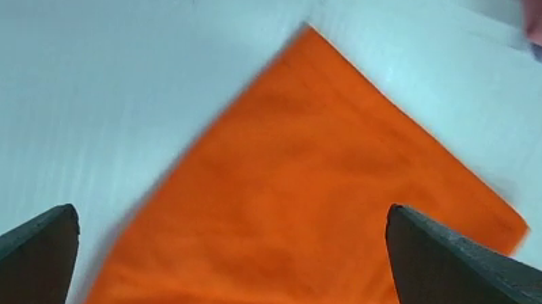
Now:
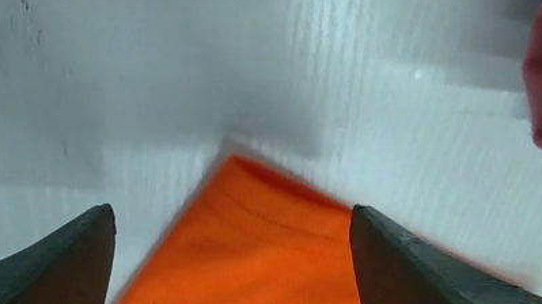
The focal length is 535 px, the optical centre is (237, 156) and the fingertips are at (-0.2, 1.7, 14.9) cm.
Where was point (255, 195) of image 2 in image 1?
[322, 60]
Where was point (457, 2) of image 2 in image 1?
out of view
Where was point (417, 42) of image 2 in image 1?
out of view
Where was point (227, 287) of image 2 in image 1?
[283, 141]
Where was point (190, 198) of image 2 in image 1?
[274, 56]
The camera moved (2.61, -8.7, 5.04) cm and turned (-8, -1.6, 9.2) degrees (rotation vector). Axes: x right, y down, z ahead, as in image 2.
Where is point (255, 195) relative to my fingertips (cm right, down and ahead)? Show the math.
Same point in image 1: (322, 60)
Lens distortion: small
With the camera's turn undone = (322, 60) rotated by (8, 1.6, -9.2) degrees = (318, -34)
Parallax in y = -34 - 195 = -229 px
Pixels from centre = -34 - 156 = -190 px
Depth = (focal length · move down - pixels from centre · move ahead) / parallax = (535 · (-8.7) - (-190) · 5.04) / (-229) = (-4654.5 - (-957.6)) / (-229) = -3696.9 / (-229) = 16.1 cm
Right of the camera = (x - centre x) · depth / focal length = (255 - 237) · 16.1 / 535 = 0.5 cm
Down from the camera = (y - centre y) · depth / focal length = (195 - 156) · 16.1 / 535 = 1.2 cm
Offset = (right, down, depth) - fingertips = (0.5, 1.2, 16.1) - (-0.2, 1.7, 14.9) = (0.7, -0.5, 1.2) cm
Between the fingers? maybe
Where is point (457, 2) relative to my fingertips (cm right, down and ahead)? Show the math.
Same point in image 1: out of view, so can't triangulate
Estimated depth ≈ 14.9 cm
Right of the camera = (x - centre x) · depth / focal length = (457 - 237) · 14.9 / 535 = 6.1 cm
Down from the camera = (y - centre y) · depth / focal length = (2 - 156) · 14.9 / 535 = -4.3 cm
Offset = (right, down, depth) - fingertips = (6.1, -4.3, 14.9) - (-0.2, 1.7, 14.9) = (6.3, -6.0, 0.0) cm
Between the fingers? no
